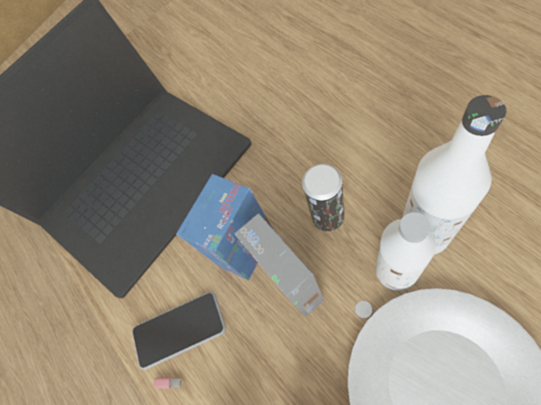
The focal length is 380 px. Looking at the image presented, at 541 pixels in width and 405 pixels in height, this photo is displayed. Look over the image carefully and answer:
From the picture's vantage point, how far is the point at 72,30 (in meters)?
0.61

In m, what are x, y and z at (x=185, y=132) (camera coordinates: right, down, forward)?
(-0.162, -0.133, 0.728)

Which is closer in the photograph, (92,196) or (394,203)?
(394,203)

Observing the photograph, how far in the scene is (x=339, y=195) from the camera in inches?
19.70

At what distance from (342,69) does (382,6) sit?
180 mm

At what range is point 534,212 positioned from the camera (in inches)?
21.67

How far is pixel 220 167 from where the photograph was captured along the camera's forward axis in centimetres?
68.1

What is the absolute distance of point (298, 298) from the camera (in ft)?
1.45

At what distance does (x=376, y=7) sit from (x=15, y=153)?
73.0 cm

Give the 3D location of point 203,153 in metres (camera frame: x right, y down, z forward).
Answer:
(-0.124, -0.091, 0.702)

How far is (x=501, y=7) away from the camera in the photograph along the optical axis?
715 mm

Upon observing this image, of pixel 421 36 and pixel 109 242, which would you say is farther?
pixel 421 36

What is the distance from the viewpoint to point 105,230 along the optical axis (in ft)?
2.21

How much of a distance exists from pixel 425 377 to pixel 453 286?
0.13m

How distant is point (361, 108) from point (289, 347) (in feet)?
1.41

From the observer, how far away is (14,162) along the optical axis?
63.0 cm
